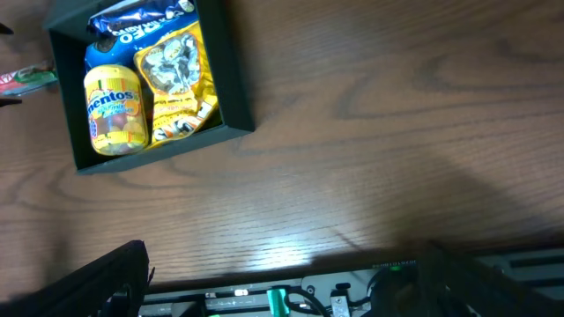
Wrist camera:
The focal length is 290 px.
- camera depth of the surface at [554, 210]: 277mm
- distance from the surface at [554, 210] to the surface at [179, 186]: 416mm
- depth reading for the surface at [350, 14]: 325mm
